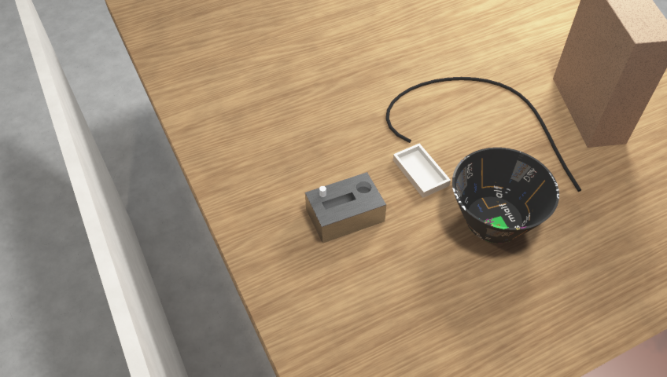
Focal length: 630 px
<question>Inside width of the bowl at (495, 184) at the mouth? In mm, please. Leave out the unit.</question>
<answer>154</answer>
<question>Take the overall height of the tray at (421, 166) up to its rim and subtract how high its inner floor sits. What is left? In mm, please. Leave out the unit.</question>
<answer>11</answer>
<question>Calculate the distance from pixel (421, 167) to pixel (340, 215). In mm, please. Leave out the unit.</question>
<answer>198</answer>
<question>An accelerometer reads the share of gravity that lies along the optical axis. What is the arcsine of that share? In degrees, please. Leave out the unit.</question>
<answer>52</answer>
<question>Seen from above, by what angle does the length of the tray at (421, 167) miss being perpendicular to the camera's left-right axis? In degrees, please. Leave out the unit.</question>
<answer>28</answer>
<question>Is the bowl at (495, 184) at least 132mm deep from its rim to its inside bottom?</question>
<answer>No.</answer>
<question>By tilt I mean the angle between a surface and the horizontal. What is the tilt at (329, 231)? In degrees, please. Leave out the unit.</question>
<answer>90</answer>
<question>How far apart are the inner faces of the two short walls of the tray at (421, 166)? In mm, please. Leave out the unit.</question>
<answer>87</answer>
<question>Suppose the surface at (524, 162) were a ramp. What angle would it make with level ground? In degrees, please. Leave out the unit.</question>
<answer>70</answer>
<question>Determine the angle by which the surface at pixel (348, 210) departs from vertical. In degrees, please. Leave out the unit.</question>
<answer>90</answer>
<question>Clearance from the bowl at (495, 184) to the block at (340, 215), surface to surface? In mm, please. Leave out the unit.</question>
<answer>106</answer>
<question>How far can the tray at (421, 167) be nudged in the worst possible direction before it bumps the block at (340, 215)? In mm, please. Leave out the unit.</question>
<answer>74</answer>
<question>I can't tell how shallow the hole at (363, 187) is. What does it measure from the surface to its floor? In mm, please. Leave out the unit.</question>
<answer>13</answer>
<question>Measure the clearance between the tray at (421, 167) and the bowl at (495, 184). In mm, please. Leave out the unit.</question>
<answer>40</answer>
